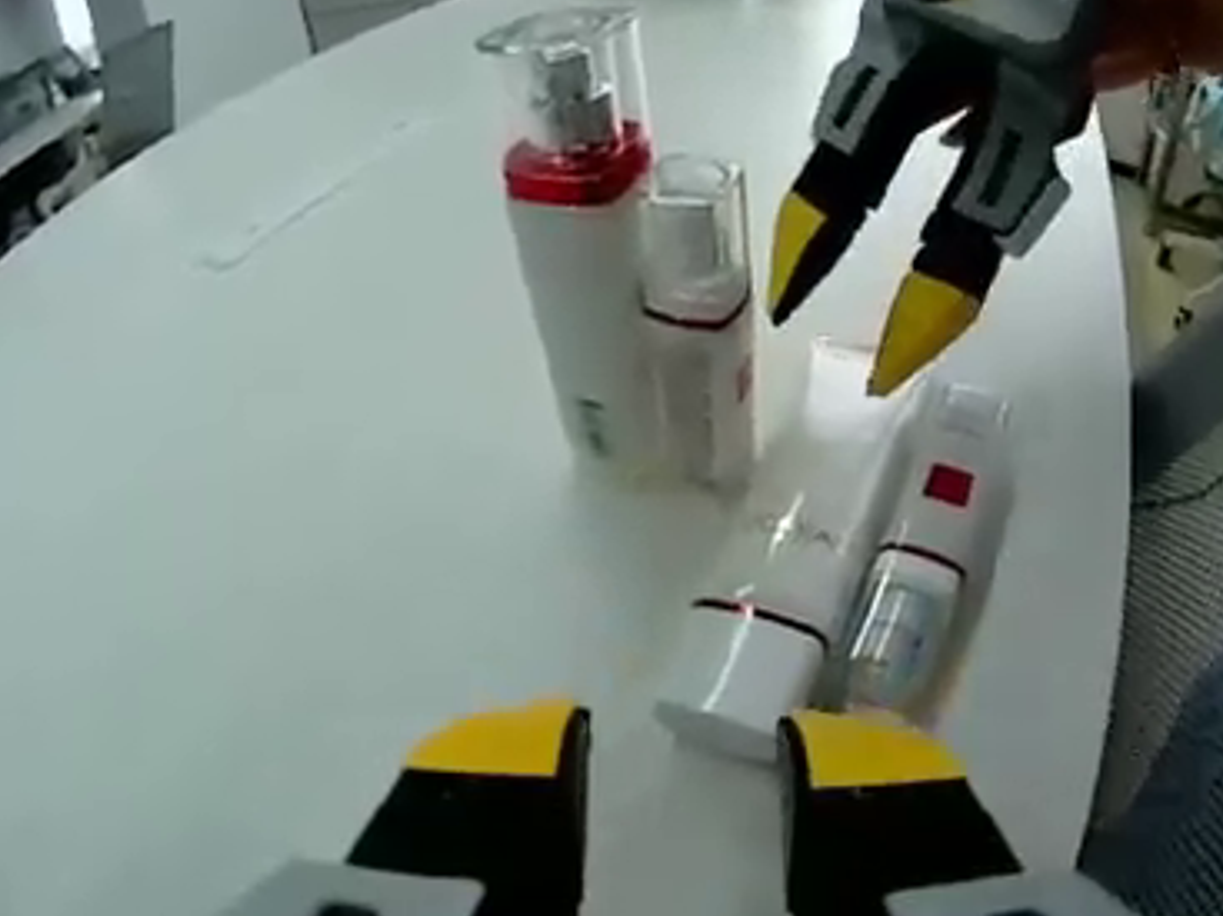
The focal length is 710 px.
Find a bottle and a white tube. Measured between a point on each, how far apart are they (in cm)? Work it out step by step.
Bottle: pixel (698, 298), depth: about 19.7 cm
White tube: pixel (764, 617), depth: about 18.9 cm
Offset across the image: about 9.1 cm
Depth offset = 19.7 - 18.9 = 0.8 cm
Total distance = sqrt(offset across the image^2 + depth offset^2) = sqrt(9.1^2 + 0.8^2) = 9.1 cm
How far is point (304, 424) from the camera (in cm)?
30.6
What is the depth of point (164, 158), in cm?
71.5
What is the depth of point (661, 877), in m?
0.162
